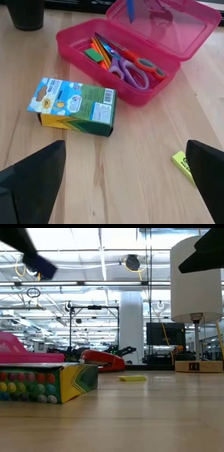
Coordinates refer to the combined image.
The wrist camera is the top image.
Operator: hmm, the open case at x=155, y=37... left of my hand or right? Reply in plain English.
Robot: Confirmed: right.
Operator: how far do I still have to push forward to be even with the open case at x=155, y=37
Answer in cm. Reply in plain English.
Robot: Looks like 35.2 cm.
